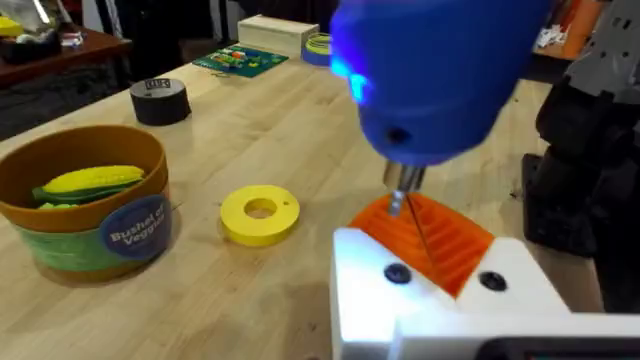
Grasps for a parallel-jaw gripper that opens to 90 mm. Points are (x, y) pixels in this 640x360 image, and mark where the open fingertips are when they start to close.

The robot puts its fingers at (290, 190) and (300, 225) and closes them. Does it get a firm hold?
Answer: No

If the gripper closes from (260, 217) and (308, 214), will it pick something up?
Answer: Yes

